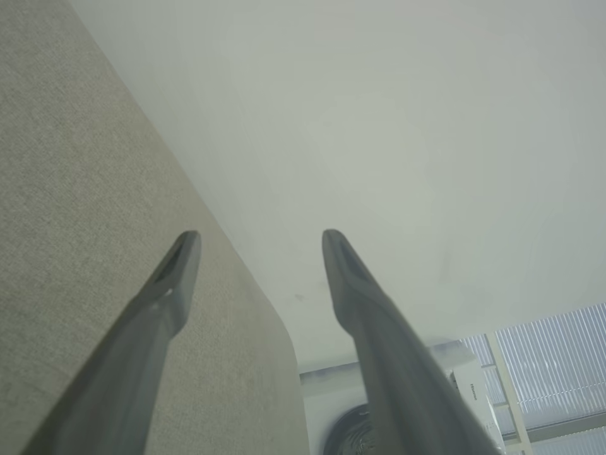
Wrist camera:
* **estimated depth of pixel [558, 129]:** 71.3 cm
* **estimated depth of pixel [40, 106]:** 19.5 cm
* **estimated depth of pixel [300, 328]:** 108.2 cm
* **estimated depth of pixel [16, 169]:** 16.5 cm
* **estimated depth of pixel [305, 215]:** 76.4 cm
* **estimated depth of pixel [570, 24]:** 56.2 cm
